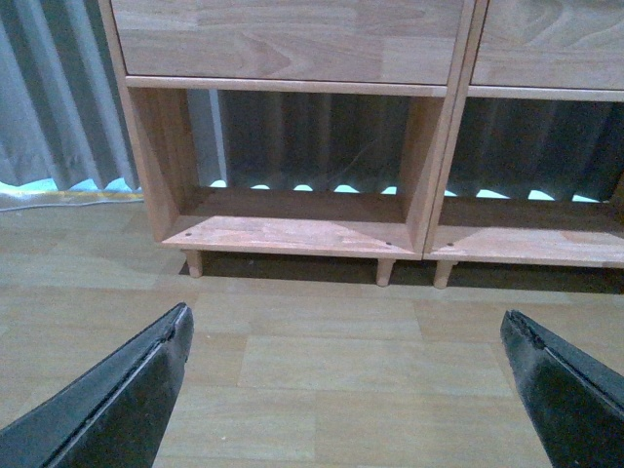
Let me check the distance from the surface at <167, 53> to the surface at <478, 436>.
About 836 mm.
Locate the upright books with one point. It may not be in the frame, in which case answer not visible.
not visible
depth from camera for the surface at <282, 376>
About 720 mm.
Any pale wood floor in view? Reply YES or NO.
YES.
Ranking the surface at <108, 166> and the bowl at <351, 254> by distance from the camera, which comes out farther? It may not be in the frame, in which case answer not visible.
not visible
